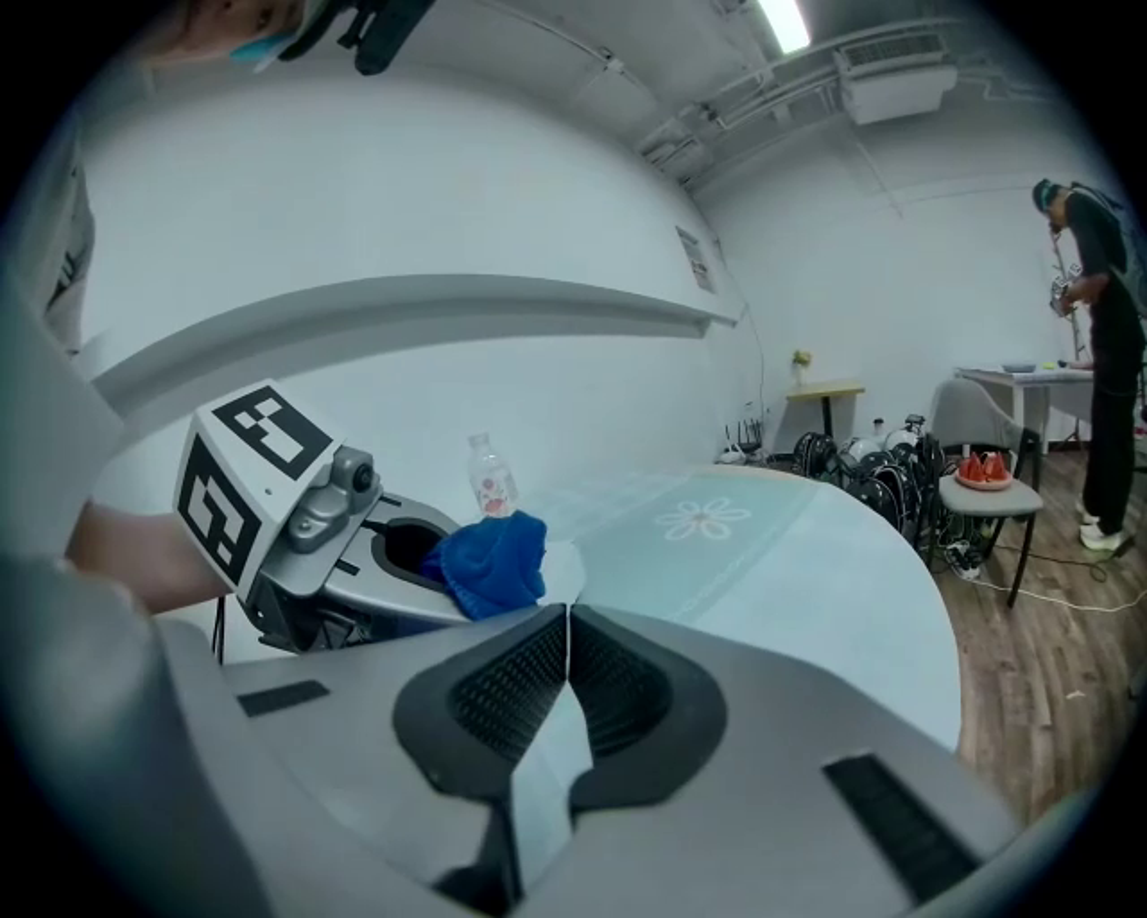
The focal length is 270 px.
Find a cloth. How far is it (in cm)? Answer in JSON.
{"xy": [486, 565], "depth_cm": 12.9}
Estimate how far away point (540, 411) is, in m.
1.019
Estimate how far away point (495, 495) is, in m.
0.483
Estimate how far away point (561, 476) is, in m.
1.078
